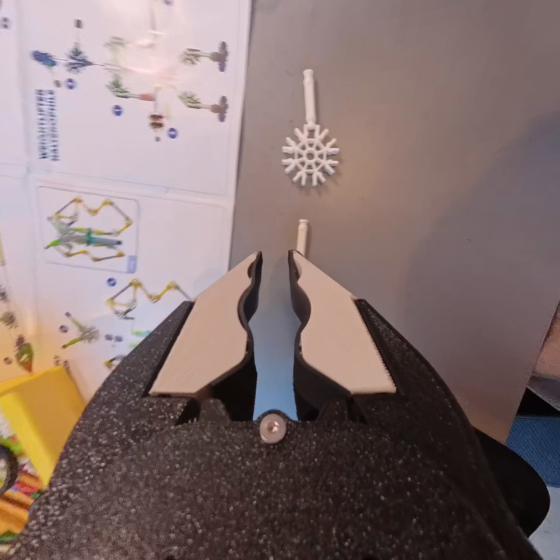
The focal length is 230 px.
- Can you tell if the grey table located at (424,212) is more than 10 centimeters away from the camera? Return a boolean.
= True
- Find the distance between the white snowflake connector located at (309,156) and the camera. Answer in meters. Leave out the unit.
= 0.165
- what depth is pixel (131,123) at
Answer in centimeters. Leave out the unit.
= 16.1
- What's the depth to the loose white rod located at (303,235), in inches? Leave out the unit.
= 6.6
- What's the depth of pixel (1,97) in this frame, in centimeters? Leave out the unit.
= 15.8
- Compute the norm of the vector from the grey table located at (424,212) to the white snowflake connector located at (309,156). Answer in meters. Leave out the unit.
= 0.091
